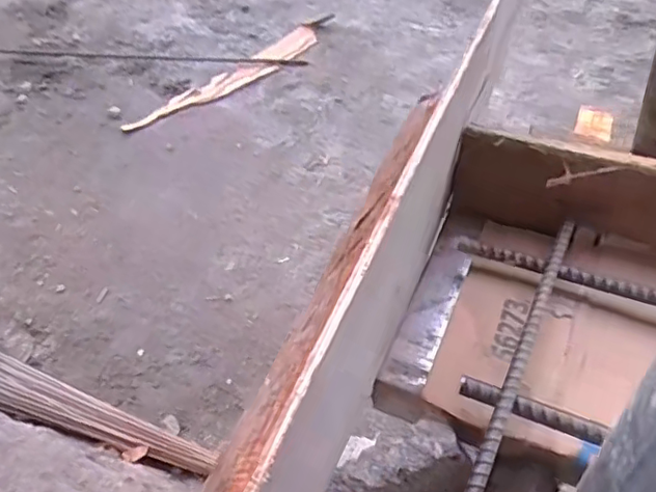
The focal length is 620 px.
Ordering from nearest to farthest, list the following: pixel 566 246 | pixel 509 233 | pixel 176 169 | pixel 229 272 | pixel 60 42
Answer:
pixel 566 246 < pixel 509 233 < pixel 229 272 < pixel 176 169 < pixel 60 42

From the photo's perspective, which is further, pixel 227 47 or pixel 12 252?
pixel 227 47

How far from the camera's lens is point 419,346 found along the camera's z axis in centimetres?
39.4

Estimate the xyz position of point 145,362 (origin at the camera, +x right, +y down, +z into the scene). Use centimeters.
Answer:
(-26.6, 17.0, 90.9)

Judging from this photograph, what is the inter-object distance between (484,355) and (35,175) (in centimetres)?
97.6

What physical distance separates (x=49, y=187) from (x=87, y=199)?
7.6 cm

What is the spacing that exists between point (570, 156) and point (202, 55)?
112.7 centimetres

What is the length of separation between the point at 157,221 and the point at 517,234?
2.457 ft

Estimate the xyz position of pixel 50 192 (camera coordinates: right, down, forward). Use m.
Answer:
(-0.482, -0.093, 1.082)

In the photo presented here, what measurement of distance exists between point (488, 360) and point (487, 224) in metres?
0.111

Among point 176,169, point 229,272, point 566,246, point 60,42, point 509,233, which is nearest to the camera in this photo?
point 566,246

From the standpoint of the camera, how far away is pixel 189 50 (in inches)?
54.18

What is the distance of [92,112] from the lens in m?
1.234

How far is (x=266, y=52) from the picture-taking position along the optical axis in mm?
1362

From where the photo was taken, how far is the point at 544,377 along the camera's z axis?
0.366 m

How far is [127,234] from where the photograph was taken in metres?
1.045

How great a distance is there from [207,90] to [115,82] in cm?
19.7

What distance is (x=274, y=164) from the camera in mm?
1157

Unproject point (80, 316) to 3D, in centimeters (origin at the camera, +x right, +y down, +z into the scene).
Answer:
(-37.1, 10.5, 93.5)

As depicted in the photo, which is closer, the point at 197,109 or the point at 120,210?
the point at 120,210

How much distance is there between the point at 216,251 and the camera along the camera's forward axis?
3.354 ft

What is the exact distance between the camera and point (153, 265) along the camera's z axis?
100.0 cm

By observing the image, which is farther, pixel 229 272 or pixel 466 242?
pixel 229 272
